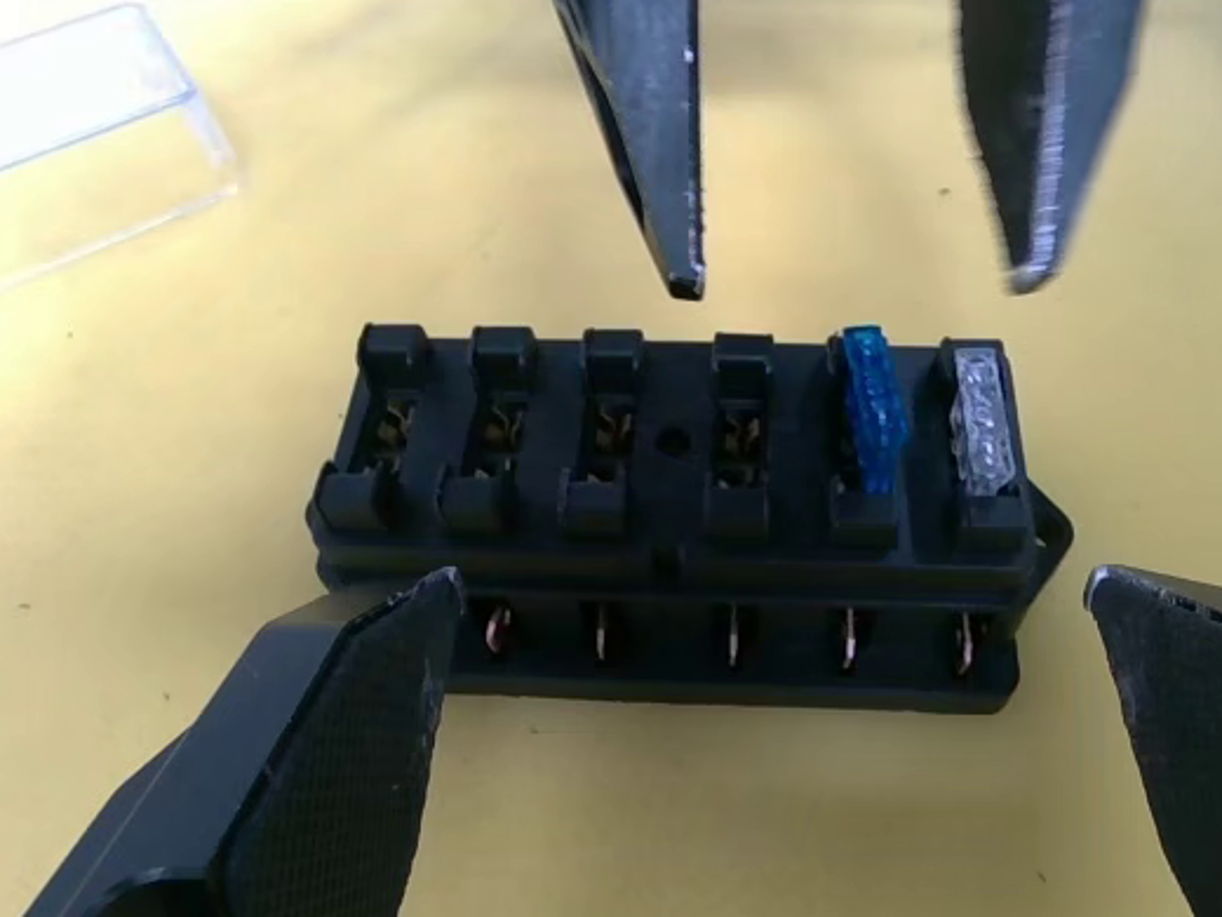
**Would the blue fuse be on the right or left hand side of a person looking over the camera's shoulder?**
right

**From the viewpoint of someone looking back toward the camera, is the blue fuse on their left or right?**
left

